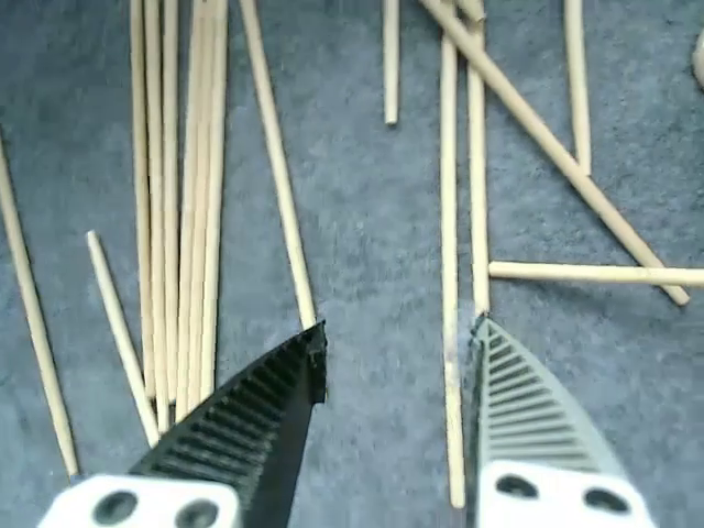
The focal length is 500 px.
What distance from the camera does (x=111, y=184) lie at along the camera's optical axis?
0.223m

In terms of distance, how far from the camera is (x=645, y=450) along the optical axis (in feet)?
0.578

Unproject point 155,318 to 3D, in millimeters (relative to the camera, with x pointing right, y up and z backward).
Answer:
(-85, -24, -215)

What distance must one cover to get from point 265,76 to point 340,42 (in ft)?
0.110

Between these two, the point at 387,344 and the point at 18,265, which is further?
the point at 18,265

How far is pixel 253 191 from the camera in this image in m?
0.208

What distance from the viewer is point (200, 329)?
8.33 inches

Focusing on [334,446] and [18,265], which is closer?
[334,446]

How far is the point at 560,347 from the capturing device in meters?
0.183

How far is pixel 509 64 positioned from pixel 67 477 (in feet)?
0.849

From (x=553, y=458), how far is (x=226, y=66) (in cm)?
19.4

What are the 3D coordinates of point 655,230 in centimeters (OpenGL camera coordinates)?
(10.7, 1.1, -17.7)

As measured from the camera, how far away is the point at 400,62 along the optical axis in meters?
0.196

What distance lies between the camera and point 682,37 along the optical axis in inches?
6.93

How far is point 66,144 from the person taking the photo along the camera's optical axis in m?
0.228

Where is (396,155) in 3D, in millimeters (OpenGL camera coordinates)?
(17, 42, -196)

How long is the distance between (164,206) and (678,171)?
0.661 feet

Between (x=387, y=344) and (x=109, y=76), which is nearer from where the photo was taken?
(x=387, y=344)

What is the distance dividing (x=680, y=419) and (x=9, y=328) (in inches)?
11.17

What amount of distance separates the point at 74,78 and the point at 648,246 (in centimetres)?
24.9

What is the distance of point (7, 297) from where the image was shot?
23.4cm
